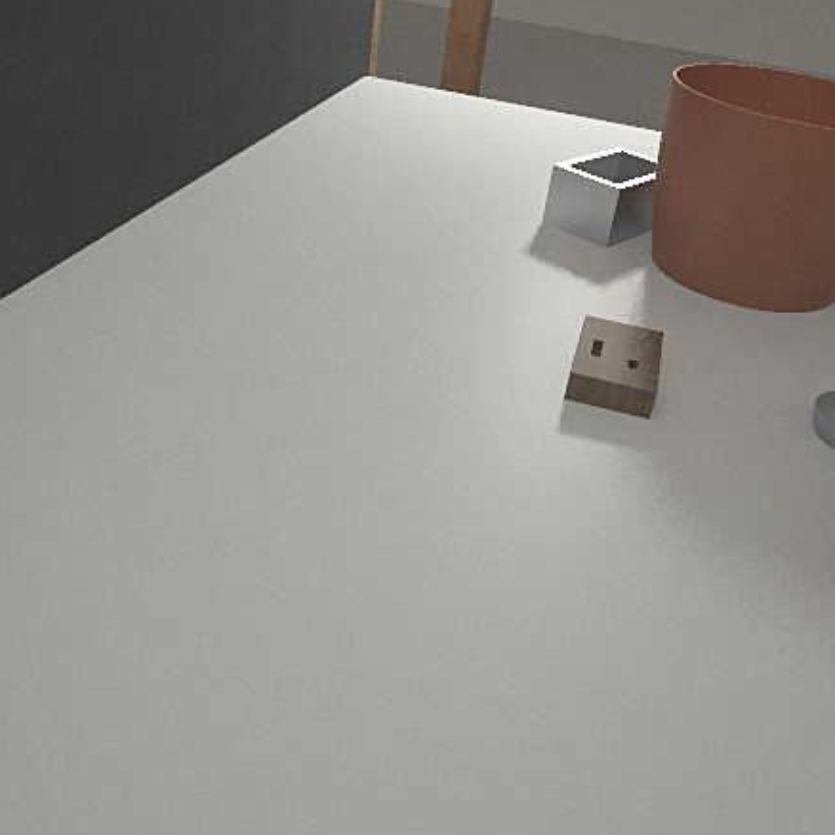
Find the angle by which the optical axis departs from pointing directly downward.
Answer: roughly 58 deg
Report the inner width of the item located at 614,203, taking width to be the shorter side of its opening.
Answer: roughly 0.05 meters
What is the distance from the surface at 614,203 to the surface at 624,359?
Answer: roughly 0.24 meters
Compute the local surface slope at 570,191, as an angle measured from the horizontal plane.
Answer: roughly 90 deg
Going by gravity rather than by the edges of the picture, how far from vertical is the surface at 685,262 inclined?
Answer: roughly 12 deg
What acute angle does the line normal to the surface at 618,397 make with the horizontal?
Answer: roughly 0 deg
